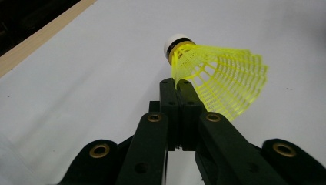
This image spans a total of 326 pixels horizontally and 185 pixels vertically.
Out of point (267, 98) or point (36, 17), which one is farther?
point (36, 17)

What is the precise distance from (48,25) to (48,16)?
65.5 centimetres

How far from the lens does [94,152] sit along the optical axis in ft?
0.186

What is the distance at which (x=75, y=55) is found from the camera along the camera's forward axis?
0.870ft

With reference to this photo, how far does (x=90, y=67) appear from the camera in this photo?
246 mm

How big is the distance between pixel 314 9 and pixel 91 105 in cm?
37.5

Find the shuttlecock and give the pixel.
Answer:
(215, 81)

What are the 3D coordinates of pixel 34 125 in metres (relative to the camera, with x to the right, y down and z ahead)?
(-0.153, 0.039, 0.196)

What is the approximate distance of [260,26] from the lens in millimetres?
262

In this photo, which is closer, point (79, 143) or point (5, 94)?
point (79, 143)

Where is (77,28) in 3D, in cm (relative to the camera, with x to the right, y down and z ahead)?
(-16.1, -12.1, 31.1)

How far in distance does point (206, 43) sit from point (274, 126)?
0.145 meters

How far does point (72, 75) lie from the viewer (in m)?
0.239

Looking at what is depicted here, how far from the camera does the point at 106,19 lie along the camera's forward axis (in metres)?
0.320

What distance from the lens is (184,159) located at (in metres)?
0.159

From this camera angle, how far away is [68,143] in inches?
7.07

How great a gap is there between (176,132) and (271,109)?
0.487 ft
